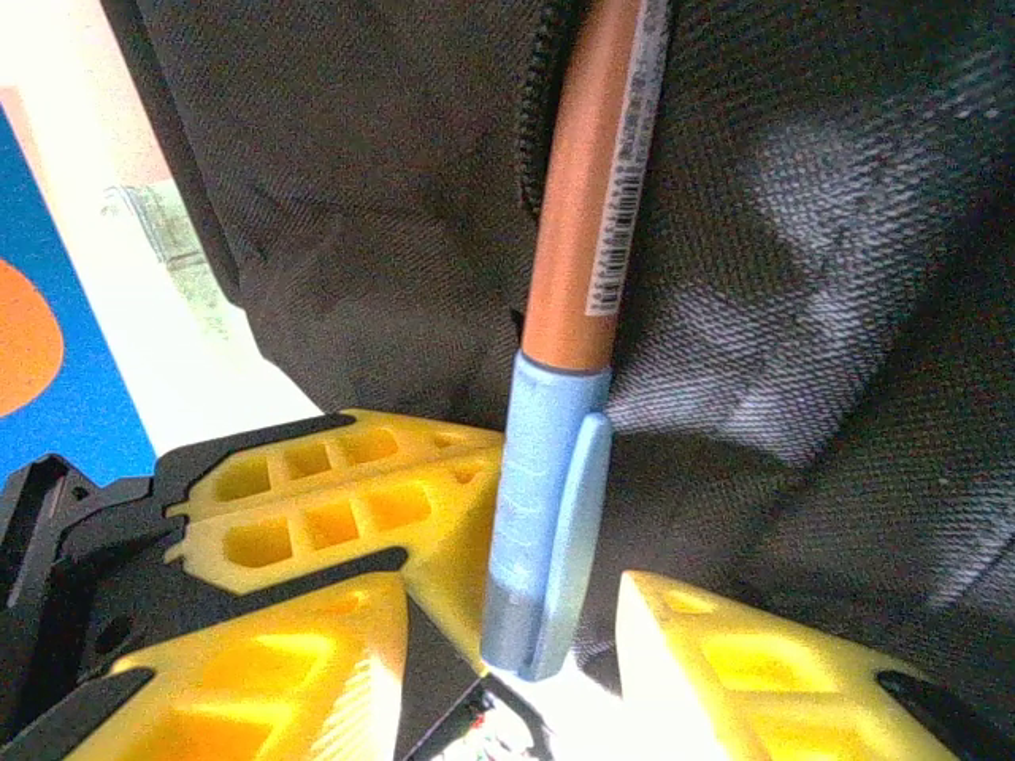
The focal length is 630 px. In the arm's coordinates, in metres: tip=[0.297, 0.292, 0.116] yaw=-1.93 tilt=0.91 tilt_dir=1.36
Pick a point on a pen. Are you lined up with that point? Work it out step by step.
Pen: at (551, 492)
Spot straight below the gripper: (568, 567)
Gap right in the image ≈ -0.004 m
Gap up in the image ≈ 0.014 m
Image right, in the arm's axes = (cos(yaw), sin(yaw)) = (cos(-1.93), sin(-1.93)) = (-0.352, -0.936)
Image up, in the arm's axes = (-sin(yaw), cos(yaw)) = (0.936, -0.352)
Move = gap right × image right + gap up × image up = -0.004 × (-0.352, -0.936) + 0.014 × (0.936, -0.352) = (0.015, -0.001) m
Target = tip + move = (0.297, 0.292) + (0.015, -0.001) = (0.312, 0.291) m
Distance to move = √(0.015² + (-0.001)²) = 0.015 m
Lined up (within 0.02 m)? 0.015 < 0.02, so yes
